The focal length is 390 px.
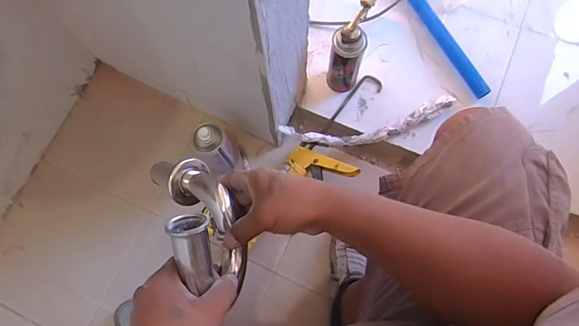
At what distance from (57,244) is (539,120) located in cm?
112.7

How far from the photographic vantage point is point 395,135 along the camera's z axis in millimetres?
848

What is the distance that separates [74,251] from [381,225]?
2.400 feet

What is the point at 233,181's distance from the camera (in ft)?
1.490

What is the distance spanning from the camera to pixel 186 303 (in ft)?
1.091

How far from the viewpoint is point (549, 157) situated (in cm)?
45.6

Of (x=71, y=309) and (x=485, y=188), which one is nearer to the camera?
(x=485, y=188)

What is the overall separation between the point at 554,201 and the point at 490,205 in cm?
7.0

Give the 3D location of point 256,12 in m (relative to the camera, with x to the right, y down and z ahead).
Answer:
(-0.035, -0.160, 0.412)

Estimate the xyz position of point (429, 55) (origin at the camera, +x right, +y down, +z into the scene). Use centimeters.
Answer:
(32.1, -24.7, 89.5)

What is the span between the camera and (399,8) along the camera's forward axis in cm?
91.0

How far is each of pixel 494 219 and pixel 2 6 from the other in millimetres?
810

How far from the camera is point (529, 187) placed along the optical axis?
0.446 m

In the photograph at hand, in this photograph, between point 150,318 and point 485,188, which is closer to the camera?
point 150,318

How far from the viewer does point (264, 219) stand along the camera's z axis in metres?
0.393

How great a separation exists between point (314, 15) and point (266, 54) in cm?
50.0

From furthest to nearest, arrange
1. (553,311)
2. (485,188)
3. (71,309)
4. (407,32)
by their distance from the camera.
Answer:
(407,32)
(71,309)
(485,188)
(553,311)

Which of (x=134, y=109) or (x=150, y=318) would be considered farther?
(x=134, y=109)

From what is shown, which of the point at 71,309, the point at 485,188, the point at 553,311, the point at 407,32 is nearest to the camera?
the point at 553,311

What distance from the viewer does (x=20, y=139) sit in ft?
2.635

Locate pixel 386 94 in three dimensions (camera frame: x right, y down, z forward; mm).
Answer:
(217, -153, 872)

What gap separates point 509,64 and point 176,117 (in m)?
0.786

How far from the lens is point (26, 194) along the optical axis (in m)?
0.860
